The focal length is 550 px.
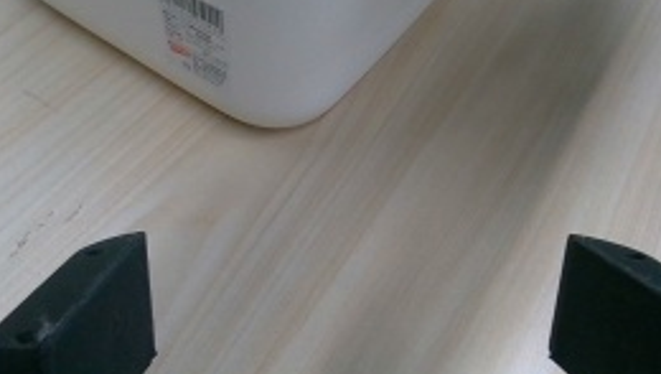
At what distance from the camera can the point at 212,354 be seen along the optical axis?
178 mm

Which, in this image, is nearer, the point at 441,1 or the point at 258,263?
the point at 258,263

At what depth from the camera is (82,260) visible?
3.33 inches

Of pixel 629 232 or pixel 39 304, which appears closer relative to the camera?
pixel 39 304

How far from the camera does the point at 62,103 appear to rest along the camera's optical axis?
0.22m

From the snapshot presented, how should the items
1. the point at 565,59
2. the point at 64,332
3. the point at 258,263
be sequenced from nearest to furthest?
the point at 64,332 < the point at 258,263 < the point at 565,59

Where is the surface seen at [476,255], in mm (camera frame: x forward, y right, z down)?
(214, 56, 27)

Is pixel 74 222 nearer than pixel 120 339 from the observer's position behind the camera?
No

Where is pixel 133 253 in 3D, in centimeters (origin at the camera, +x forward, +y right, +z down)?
(8.9, -3.2, 1.1)

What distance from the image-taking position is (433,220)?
0.22 metres

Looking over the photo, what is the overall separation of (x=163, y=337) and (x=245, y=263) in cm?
3.8

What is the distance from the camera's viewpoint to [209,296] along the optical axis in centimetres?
18.9

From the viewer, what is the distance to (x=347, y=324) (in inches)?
7.50

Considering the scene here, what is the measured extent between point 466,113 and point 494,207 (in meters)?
0.05

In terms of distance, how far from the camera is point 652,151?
258 mm

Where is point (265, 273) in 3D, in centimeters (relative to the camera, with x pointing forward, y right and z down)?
(19.7, -2.3, 3.1)

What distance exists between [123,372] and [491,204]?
6.94 inches

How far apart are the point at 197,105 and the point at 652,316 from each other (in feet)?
0.63

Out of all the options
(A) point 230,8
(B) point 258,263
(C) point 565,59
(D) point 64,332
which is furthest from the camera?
(C) point 565,59

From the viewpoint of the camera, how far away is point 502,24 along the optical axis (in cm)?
29.1

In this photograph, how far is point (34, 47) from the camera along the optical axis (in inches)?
9.32

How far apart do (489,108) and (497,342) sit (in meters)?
0.11

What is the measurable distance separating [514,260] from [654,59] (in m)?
0.15
